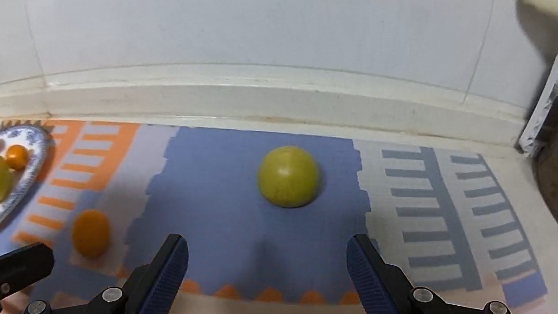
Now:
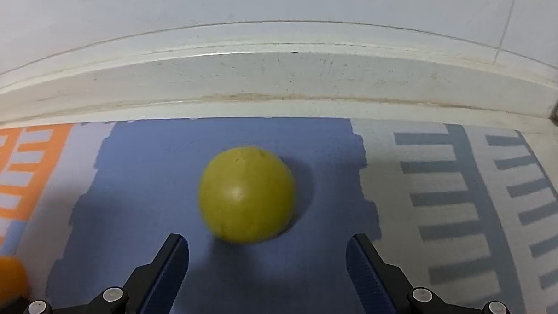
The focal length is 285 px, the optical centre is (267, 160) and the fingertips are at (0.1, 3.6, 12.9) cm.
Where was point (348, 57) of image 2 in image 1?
[354, 97]
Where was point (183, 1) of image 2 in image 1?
[241, 45]
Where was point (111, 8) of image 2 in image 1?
[183, 39]
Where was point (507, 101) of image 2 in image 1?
[473, 133]
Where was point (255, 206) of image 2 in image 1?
[297, 178]
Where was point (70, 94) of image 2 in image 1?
[135, 100]
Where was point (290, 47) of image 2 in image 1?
[314, 86]
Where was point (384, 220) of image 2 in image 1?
[372, 202]
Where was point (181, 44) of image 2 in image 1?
[235, 75]
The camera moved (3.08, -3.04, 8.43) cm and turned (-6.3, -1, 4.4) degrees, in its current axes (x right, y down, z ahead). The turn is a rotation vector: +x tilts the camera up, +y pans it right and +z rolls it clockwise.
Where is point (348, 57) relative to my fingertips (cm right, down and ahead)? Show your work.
Same point in image 1: (354, 97)
Lens distortion: small
Without the rotation = (354, 97) rotated by (6.3, 1, -4.4) degrees = (356, 56)
Parallax in x = 356 - 348 = 8 px, too small to triangulate
Estimated depth ~ 19.8 cm
Right of the camera ~ 6.1 cm
Down from the camera ~ -7.7 cm
From the fingertips = (right, down, depth) - fingertips = (6.1, -7.7, 19.8) - (0.1, 3.6, 12.9) = (6.0, -11.3, 6.9) cm
Between the fingers? no
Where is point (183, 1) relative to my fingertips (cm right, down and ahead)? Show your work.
Same point in image 1: (241, 45)
Lens distortion: too large to triangulate
Estimated depth ~ 18.2 cm
Right of the camera ~ -6.3 cm
Down from the camera ~ -11.9 cm
From the fingertips = (right, down, depth) - fingertips = (-6.3, -11.9, 18.2) - (0.1, 3.6, 12.9) = (-6.4, -15.5, 5.3) cm
Between the fingers? no
